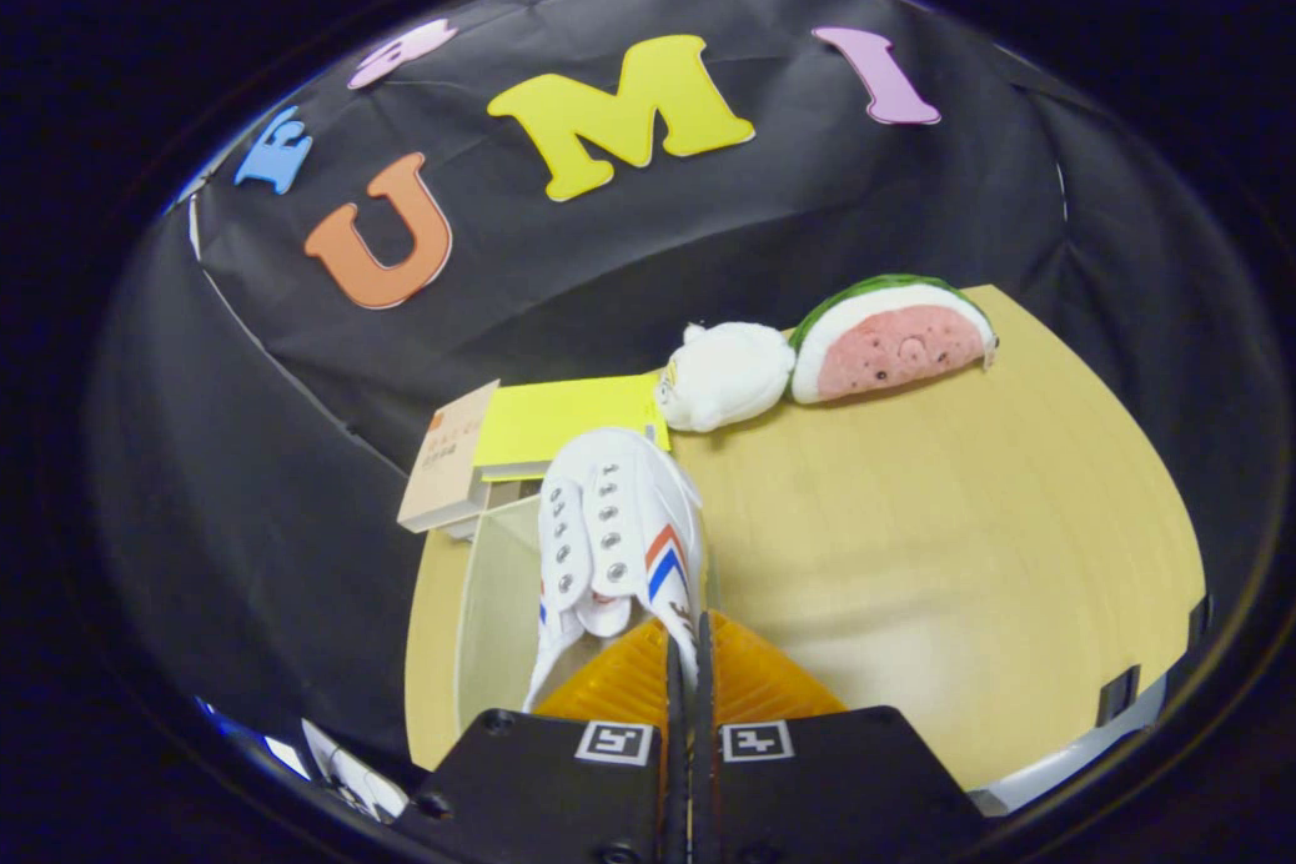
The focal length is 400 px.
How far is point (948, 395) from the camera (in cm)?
45.4
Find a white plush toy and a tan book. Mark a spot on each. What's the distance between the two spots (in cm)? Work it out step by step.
White plush toy: at (727, 371), depth ≈ 47.7 cm
Tan book: at (445, 496), depth ≈ 46.4 cm
Gap across the image ≈ 41.4 cm
Depth gap = 47.7 - 46.4 = 1.3 cm
Distance = √(gap across the image² + depth gap²) = √(41.4² + 1.3²) = 41.4 cm
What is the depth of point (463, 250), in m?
0.511
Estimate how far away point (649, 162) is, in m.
0.450
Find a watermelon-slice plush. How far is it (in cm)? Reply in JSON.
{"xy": [894, 330], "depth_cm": 41.2}
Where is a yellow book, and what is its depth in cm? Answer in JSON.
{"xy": [538, 415], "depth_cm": 53.2}
